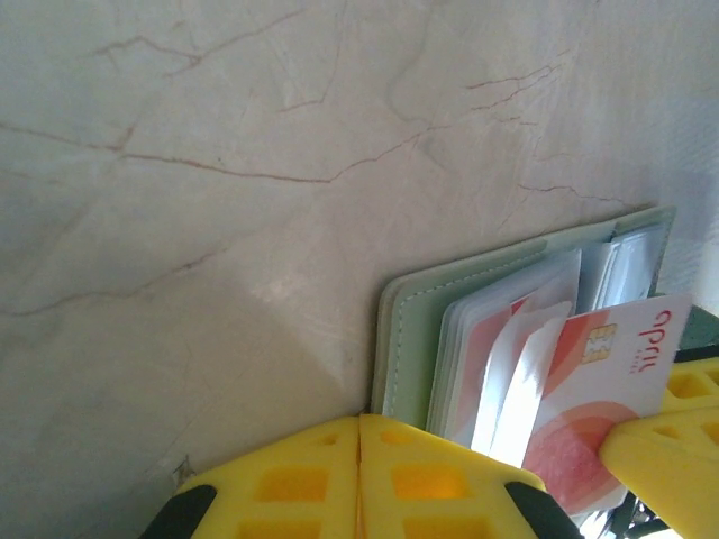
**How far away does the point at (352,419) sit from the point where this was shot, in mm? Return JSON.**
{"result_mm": 85}

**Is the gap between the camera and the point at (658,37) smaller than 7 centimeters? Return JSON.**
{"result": false}

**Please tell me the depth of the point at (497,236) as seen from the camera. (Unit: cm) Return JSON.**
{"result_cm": 10.7}

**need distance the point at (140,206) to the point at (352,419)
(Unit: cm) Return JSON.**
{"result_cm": 5.5}

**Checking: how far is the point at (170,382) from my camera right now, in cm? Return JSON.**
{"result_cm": 6.3}

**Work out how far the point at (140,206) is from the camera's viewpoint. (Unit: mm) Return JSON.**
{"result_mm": 54}

